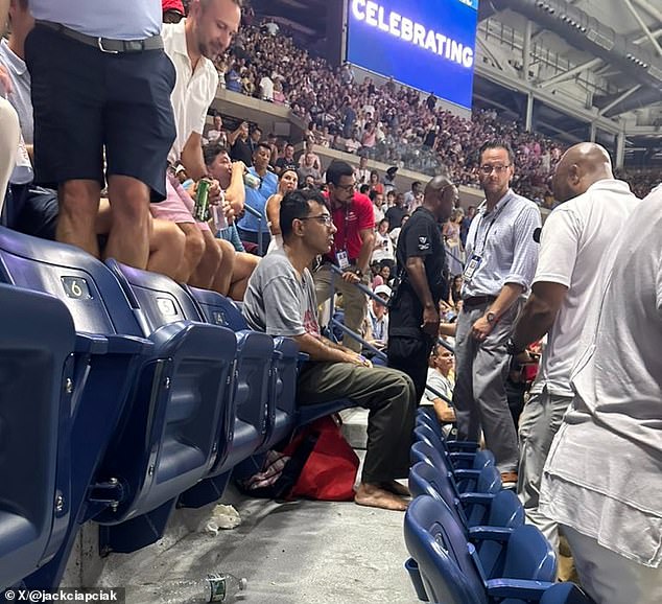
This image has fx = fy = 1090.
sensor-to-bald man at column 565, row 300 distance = 3.83 m.
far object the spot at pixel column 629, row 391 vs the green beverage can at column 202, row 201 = The green beverage can at column 202, row 201.
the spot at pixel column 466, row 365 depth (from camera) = 4.78 m.
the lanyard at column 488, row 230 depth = 4.80 m.
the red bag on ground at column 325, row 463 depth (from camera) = 4.43 m.
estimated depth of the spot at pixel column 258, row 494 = 4.34 m.
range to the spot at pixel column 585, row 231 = 3.76 m.
